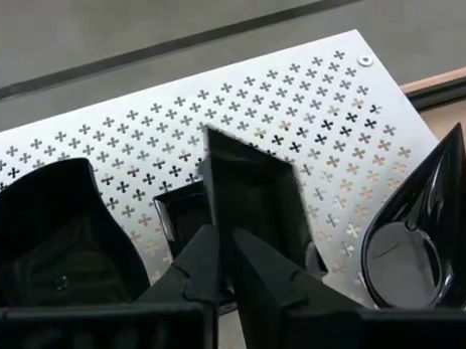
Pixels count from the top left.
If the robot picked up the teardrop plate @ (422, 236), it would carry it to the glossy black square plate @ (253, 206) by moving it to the left in the frame.
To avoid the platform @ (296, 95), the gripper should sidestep left.
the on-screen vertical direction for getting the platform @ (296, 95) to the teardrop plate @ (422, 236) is down
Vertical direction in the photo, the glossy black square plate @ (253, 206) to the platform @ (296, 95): up.
